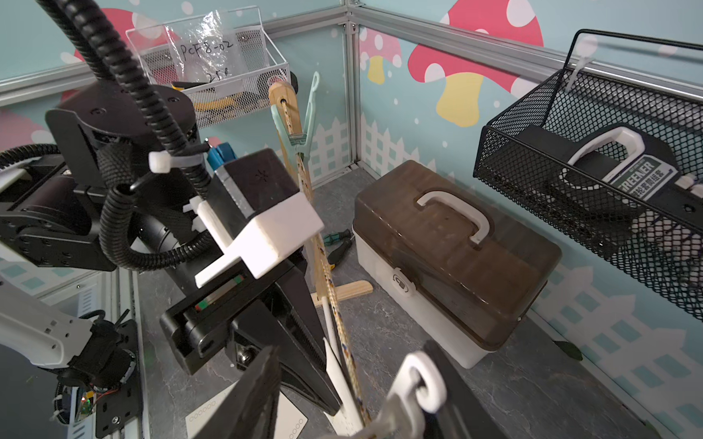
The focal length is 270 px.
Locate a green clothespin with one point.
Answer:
[310,115]

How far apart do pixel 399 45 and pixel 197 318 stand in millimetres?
662

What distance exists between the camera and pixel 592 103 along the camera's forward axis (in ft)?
1.132

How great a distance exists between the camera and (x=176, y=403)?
493 mm

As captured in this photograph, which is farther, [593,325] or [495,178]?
[593,325]

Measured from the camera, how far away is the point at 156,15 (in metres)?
0.488

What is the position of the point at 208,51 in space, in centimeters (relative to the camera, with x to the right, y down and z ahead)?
(-27.5, -30.1, 50.0)

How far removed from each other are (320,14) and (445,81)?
1.115ft

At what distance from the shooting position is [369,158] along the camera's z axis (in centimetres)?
92.3

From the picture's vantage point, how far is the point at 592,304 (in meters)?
0.494

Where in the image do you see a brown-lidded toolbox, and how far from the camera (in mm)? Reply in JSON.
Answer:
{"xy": [445, 247], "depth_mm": 431}

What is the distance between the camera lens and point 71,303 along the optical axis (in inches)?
24.63

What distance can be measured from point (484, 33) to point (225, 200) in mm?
521

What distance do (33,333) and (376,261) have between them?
53.7 centimetres

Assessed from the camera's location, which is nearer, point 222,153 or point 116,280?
point 222,153

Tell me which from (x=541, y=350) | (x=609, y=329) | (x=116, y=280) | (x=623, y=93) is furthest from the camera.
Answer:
(x=116, y=280)

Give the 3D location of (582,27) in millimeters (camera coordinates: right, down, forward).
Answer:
(301, -234, 351)

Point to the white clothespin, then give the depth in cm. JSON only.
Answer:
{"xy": [407, 400], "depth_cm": 7.3}

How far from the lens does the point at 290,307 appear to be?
6.87 inches

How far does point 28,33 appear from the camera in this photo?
412 millimetres
